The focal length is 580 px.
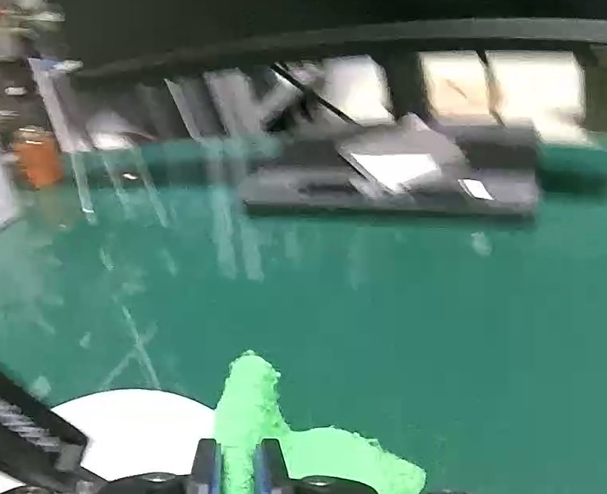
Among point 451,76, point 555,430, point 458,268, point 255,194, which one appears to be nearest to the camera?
point 555,430

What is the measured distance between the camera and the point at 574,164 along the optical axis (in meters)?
0.48

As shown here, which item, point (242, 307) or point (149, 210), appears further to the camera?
point (149, 210)

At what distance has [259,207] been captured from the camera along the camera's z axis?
47.8 cm

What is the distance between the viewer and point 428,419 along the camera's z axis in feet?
0.87

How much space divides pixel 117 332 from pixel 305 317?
4.93 inches

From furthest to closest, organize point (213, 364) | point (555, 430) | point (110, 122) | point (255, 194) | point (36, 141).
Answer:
point (110, 122) > point (36, 141) > point (255, 194) > point (213, 364) > point (555, 430)

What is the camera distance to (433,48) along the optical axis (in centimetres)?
40.2

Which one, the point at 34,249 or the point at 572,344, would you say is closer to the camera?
the point at 572,344

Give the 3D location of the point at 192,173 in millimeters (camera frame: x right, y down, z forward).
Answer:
(-112, -76, 595)

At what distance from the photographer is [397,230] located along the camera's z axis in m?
0.42

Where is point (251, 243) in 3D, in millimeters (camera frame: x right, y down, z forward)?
(-38, -3, 443)

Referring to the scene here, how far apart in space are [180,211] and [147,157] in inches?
7.23

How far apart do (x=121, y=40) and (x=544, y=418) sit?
0.45 meters

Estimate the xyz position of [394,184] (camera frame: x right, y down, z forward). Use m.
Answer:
(0.070, -0.048, 0.447)

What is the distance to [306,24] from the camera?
1.401 ft

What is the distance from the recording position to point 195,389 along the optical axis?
0.31 metres

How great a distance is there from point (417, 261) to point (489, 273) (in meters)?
0.05

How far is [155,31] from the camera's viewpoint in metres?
0.48

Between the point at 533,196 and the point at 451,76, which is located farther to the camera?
the point at 451,76

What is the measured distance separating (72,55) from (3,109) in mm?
247

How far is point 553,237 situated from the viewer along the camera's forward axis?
0.38 metres

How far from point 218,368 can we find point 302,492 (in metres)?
0.23
